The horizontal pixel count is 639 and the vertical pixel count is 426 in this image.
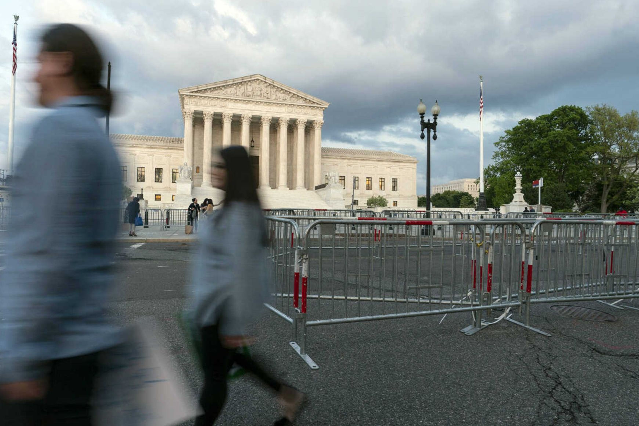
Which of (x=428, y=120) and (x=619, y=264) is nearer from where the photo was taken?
(x=619, y=264)

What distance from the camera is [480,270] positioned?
5.28m

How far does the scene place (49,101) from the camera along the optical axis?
1.66 metres

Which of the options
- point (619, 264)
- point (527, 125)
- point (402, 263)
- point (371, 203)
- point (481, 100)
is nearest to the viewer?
point (402, 263)

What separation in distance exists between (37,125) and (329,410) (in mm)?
2462

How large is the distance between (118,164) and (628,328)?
235 inches

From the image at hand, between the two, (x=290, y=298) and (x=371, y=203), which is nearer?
(x=290, y=298)

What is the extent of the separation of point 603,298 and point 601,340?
1.33m

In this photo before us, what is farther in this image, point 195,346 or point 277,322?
point 277,322

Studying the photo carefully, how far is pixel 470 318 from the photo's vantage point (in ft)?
19.1

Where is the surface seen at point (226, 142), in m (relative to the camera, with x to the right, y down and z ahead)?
(-11.90, -9.01, 56.66)

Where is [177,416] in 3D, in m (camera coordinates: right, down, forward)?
(-0.54, 0.77, 1.69)

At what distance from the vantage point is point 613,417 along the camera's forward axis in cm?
308

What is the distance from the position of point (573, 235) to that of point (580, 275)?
540 mm

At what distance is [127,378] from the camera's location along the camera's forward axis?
5.25 feet

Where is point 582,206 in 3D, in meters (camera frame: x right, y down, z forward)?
(30.58, -0.77, 52.69)

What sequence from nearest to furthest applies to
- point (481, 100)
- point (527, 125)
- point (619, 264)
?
1. point (619, 264)
2. point (481, 100)
3. point (527, 125)

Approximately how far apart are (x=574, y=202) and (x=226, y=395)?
2310 inches

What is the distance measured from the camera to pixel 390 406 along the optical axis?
10.3ft

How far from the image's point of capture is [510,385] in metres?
3.59

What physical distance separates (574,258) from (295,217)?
3.65m

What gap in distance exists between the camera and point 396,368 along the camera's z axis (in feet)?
12.7

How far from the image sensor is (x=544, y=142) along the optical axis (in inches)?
1914
